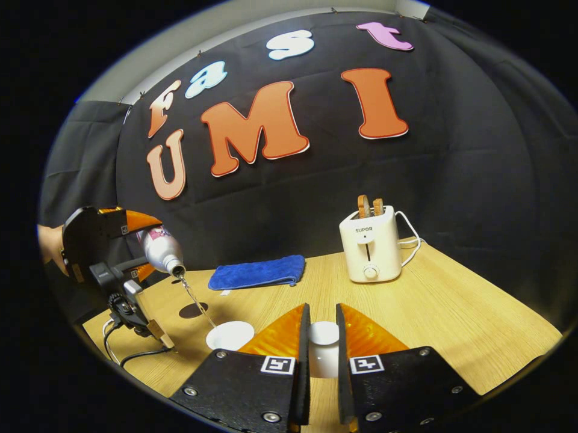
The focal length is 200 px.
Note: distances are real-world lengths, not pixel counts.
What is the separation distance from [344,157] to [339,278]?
403mm

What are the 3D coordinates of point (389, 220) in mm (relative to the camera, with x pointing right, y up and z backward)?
(200, -8, -347)

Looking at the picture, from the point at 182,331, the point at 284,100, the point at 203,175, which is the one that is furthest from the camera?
the point at 203,175

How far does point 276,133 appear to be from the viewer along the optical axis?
582 millimetres

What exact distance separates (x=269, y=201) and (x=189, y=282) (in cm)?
52.3

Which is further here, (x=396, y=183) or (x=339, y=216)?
(x=339, y=216)

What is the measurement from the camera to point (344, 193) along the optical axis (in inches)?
23.02

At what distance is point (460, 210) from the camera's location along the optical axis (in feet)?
1.447

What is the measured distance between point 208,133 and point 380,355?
83.4cm

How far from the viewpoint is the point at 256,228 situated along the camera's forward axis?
0.699 m

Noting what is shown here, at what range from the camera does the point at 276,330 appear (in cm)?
10.1

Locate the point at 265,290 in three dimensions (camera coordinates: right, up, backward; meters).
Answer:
(-0.073, -0.233, -0.502)

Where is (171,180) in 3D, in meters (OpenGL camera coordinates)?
(-0.553, 0.191, -0.756)

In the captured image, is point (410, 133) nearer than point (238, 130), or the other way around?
point (410, 133)

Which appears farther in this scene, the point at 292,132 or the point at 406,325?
the point at 292,132

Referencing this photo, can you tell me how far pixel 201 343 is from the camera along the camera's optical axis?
0.274 meters

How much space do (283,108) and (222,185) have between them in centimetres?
38.1

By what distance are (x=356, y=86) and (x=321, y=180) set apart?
1.266ft

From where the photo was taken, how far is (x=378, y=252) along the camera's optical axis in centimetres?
35.8

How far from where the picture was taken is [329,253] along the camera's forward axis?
658mm

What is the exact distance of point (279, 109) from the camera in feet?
1.816

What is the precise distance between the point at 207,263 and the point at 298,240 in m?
0.464

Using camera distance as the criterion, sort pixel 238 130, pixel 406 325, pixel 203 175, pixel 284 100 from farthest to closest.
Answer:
pixel 203 175 → pixel 238 130 → pixel 284 100 → pixel 406 325
